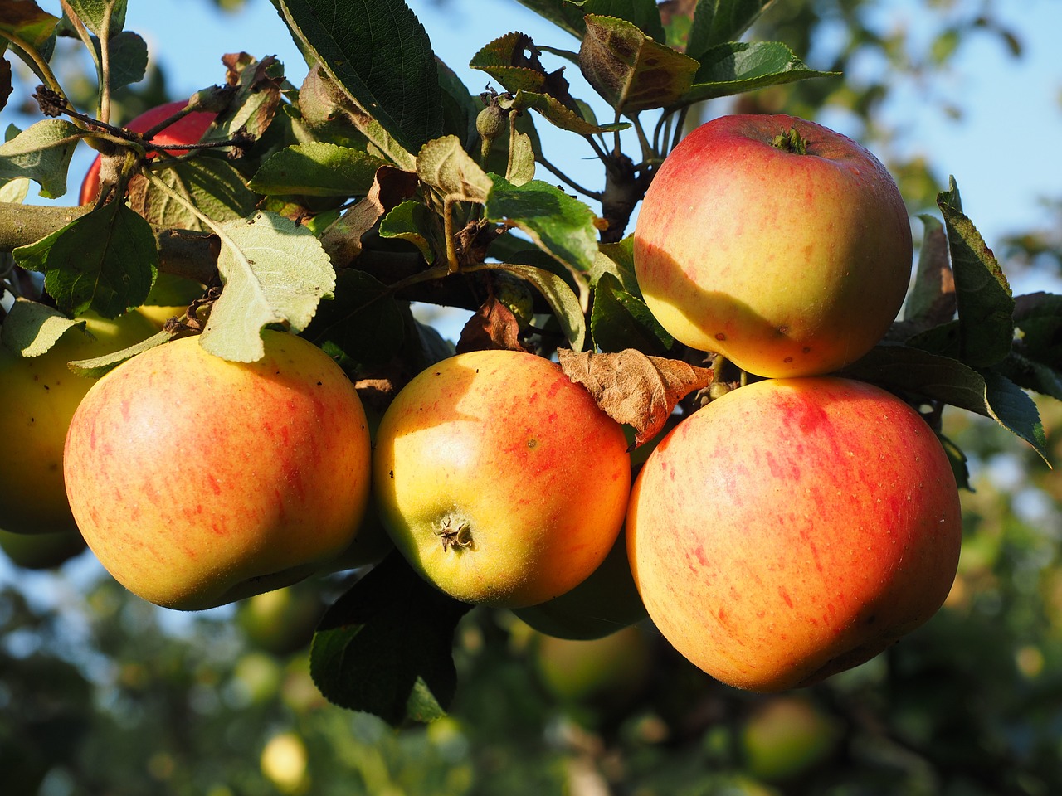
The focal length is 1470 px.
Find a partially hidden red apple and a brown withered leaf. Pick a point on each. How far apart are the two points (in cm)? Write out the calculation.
Partially hidden red apple: at (796, 530), depth: about 32.2 cm
Brown withered leaf: at (635, 385), depth: about 33.9 cm
Gap across the image: about 4.6 cm
Depth gap = 33.9 - 32.2 = 1.7 cm
Total distance = sqrt(gap across the image^2 + depth gap^2) = sqrt(4.6^2 + 1.7^2) = 4.9 cm
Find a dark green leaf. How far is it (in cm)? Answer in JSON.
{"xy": [952, 387], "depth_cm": 35.4}
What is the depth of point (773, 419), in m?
0.330
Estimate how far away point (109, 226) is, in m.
0.354
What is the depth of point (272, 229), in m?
0.342
